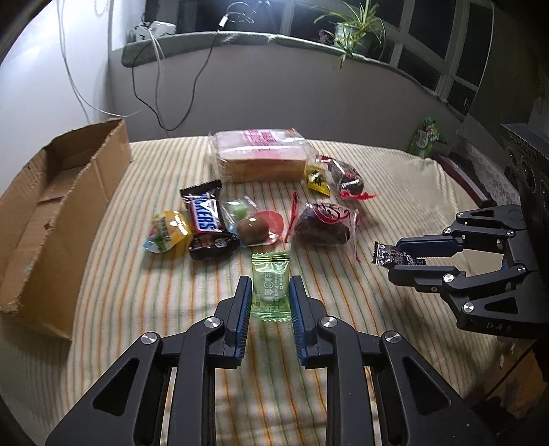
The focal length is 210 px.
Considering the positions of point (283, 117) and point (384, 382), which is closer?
point (384, 382)

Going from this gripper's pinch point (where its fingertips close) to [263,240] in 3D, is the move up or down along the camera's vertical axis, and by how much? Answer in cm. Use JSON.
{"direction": "up", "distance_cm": 2.4}

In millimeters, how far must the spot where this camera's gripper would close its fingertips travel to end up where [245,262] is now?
40

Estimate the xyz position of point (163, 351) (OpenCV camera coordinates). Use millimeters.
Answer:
(-41, 47, 63)

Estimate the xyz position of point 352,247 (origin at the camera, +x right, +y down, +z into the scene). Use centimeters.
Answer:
(7.9, 1.9, 19.0)

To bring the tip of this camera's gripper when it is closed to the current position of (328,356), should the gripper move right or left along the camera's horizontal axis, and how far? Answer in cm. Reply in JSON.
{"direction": "right", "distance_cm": 2.2}

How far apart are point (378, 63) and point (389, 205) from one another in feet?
2.039

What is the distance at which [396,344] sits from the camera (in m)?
0.059

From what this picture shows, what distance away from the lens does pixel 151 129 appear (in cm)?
52.6

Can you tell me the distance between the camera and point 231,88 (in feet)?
1.648

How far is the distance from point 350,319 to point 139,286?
0.162 meters

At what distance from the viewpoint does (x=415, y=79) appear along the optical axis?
583 millimetres

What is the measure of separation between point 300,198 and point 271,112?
0.489 meters

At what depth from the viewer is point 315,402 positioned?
97mm

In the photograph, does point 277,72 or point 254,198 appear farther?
point 277,72

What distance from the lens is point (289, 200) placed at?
22.1 cm

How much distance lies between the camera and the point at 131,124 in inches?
19.18

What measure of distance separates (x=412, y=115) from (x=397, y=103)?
0.120m

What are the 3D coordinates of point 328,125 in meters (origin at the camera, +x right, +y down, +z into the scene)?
(0.204, -0.359, 0.657)

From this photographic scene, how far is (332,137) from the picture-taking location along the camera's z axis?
27.49 inches

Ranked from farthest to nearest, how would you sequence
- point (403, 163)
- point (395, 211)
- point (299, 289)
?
1. point (403, 163)
2. point (395, 211)
3. point (299, 289)

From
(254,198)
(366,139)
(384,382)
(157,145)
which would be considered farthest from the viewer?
(366,139)

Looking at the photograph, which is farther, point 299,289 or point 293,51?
point 293,51

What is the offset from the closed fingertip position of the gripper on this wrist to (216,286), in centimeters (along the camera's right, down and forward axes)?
(-3.9, 0.8, 1.6)

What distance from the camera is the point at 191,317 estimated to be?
0.416ft

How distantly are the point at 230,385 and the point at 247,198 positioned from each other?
16.7 cm

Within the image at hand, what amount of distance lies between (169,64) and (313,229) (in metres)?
0.584
